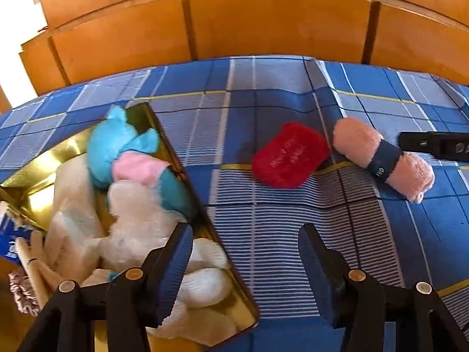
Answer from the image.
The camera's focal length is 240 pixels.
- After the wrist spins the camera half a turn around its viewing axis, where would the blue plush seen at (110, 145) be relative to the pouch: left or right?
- Right
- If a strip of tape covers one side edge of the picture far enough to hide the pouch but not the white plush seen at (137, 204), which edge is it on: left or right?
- Right
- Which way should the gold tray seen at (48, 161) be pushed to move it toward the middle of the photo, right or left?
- Right
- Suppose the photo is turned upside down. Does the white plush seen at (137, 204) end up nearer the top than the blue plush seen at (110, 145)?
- Yes
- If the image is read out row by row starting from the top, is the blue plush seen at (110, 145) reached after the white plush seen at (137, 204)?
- No
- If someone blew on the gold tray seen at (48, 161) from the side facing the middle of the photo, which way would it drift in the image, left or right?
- Left
